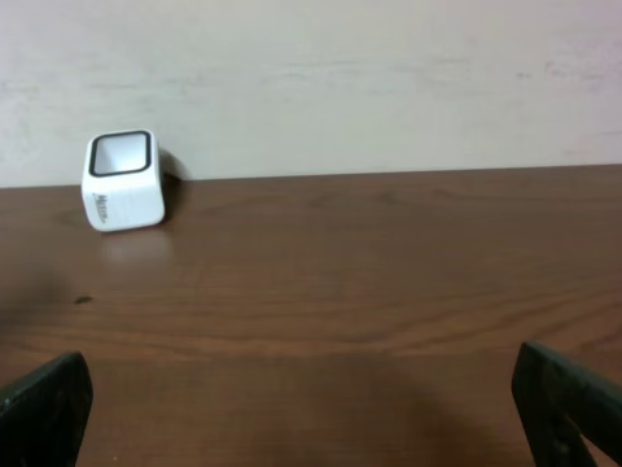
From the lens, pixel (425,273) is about 401 mm away.
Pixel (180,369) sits 310 mm from the camera.
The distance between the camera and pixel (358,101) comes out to 551 mm.
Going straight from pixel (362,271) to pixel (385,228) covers 85 mm.
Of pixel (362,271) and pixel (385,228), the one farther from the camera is pixel (385,228).
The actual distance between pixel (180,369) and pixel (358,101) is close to 397 mm.
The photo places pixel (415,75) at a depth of 535 mm.
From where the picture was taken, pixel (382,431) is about 264 mm away.
